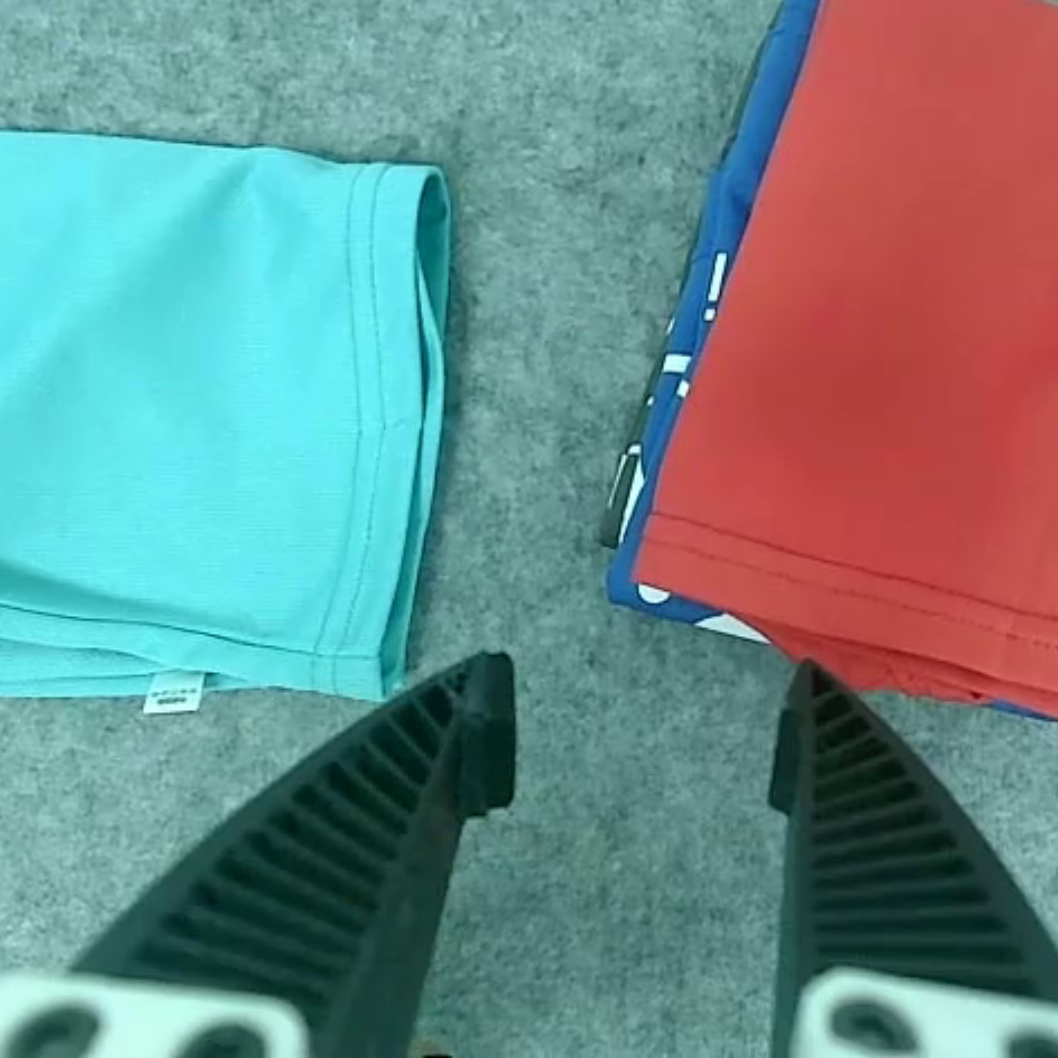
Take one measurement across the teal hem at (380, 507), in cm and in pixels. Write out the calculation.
Physical size ≈ 13.8 cm
Opposite edges: (366, 697), (406, 165)
Size in the image = √((406 - 366)² + (697 - 165)²) = 534 px
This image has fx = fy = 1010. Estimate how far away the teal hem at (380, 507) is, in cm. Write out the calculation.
Distance from the camera = focal length × physical size / size in the image = 1010 × 13.8 / 534 = 26.1 cm
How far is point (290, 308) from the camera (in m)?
0.278
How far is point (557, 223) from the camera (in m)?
0.286
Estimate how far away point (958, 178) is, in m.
0.248
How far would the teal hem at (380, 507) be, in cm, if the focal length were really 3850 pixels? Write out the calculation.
Distance from the camera = focal length × physical size / size in the image = 3850 × 13.8 / 534 = 99.5 cm
